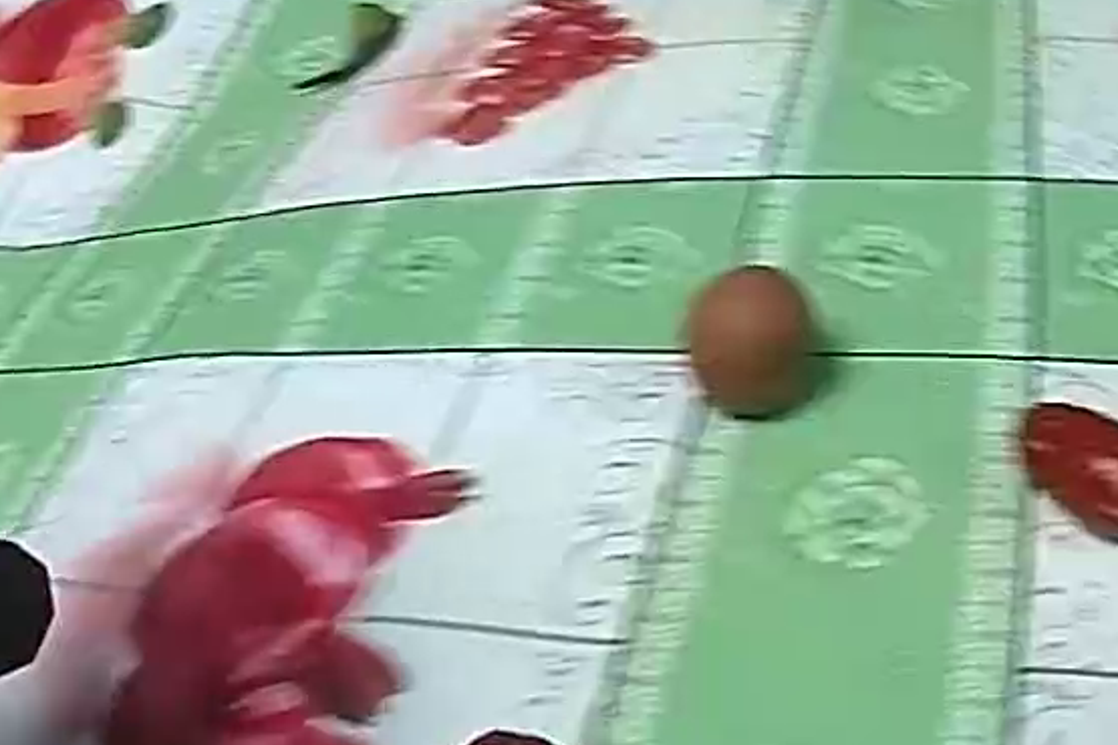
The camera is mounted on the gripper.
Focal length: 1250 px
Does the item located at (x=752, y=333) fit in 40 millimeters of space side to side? Yes
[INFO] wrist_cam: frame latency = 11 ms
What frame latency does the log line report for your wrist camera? The log line reports a frame latency of 11 ms.
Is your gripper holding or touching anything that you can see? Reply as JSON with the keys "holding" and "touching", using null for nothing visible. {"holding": null, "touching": null}
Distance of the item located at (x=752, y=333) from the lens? Around 199 millimeters
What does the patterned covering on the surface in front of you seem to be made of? Printed plastic or vinyl
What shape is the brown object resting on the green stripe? It is rounded, like an egg or a ball.
